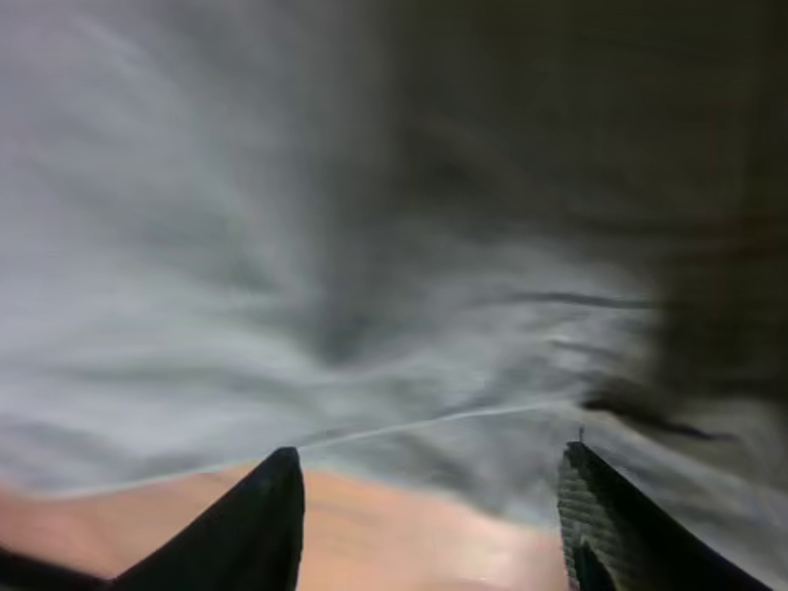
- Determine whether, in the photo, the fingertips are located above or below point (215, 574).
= above
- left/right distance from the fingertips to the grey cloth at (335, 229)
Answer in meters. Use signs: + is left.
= 0.020
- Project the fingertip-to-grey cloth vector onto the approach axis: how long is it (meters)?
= 0.041
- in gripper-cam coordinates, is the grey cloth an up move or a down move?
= up
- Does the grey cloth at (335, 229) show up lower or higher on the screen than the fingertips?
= higher
